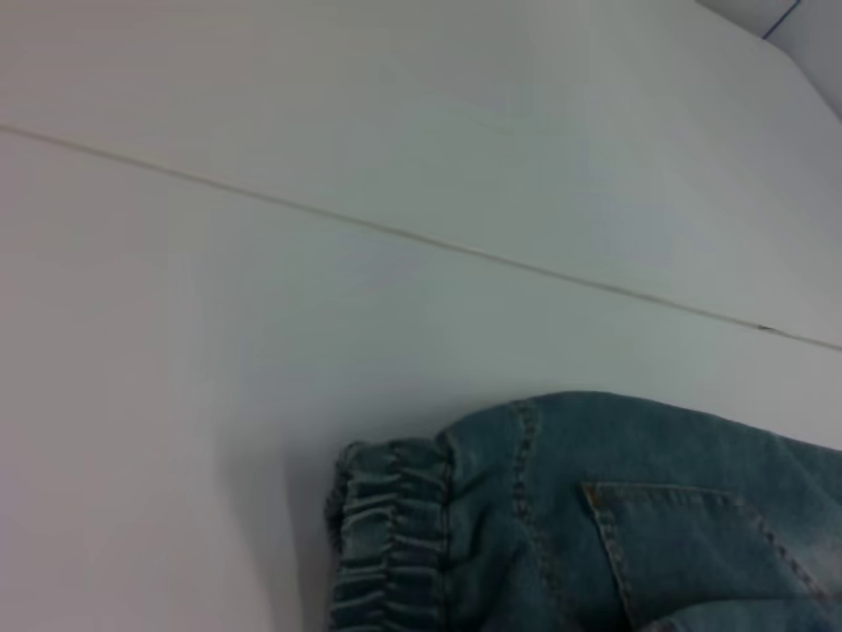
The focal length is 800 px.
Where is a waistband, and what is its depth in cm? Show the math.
Position in the image: (387, 519)
Edges: (330, 535), (446, 535)
Apparent size = 446 − 330 = 116 px
True size ≈ 3.8 cm
Depth = focal length × true size / apparent size = 800 × 3.8 / 116 = 26.2 cm
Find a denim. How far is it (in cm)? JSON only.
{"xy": [583, 512], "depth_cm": 31.9}
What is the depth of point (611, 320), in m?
0.432
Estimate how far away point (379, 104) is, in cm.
44.5
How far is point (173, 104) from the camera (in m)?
0.353
